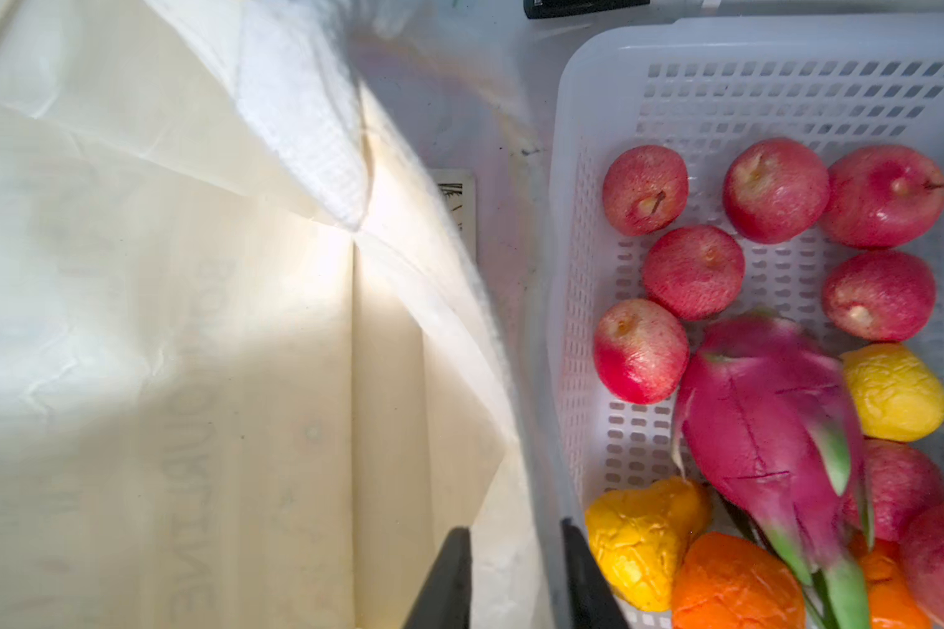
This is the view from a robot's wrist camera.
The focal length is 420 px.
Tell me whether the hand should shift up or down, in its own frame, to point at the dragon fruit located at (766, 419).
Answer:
down
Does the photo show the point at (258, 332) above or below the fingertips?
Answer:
above
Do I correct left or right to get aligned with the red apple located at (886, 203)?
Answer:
right
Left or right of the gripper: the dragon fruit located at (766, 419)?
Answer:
right
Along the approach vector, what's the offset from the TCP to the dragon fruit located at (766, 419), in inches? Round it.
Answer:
4 in
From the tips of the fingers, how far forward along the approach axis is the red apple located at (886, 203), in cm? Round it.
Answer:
19 cm
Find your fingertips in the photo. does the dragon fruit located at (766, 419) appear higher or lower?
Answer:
higher
